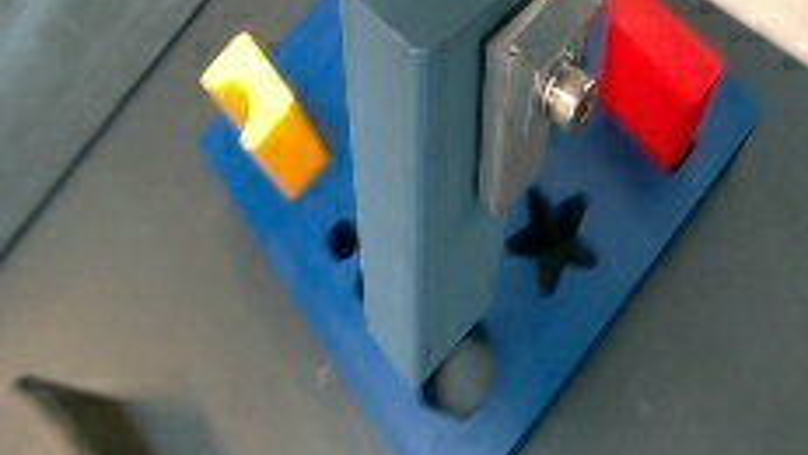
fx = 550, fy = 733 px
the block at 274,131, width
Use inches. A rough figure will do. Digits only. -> 1
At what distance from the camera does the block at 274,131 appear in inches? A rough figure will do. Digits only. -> 11
